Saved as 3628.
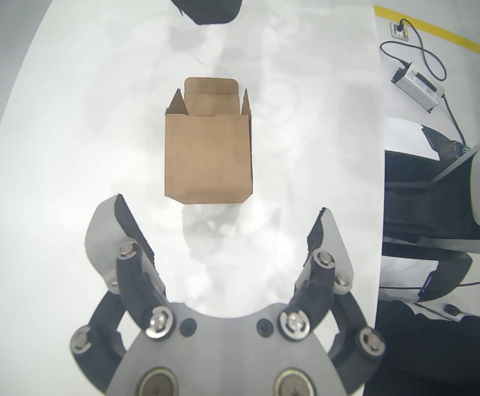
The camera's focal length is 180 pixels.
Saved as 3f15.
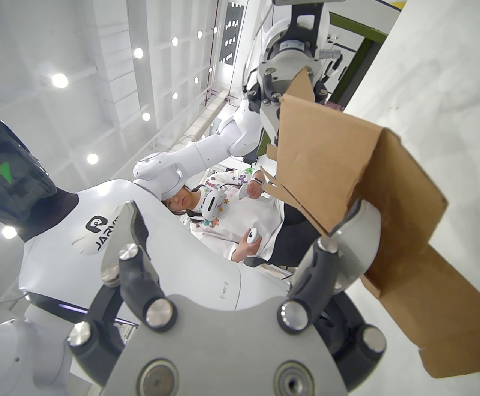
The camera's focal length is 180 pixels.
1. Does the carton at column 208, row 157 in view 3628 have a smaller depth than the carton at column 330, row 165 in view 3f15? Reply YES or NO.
NO
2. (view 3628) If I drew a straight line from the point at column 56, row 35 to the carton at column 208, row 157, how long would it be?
about 36.7 centimetres
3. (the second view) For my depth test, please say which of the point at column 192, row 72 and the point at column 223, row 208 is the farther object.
the point at column 192, row 72
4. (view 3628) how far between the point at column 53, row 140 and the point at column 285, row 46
about 38.2 centimetres
